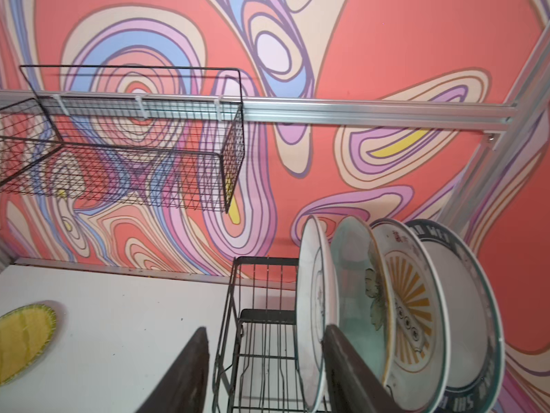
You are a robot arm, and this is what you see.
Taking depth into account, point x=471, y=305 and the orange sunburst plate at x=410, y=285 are 0.053 m apart.
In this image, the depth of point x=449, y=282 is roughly 0.254 m.
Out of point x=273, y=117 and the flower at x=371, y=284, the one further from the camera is point x=273, y=117.
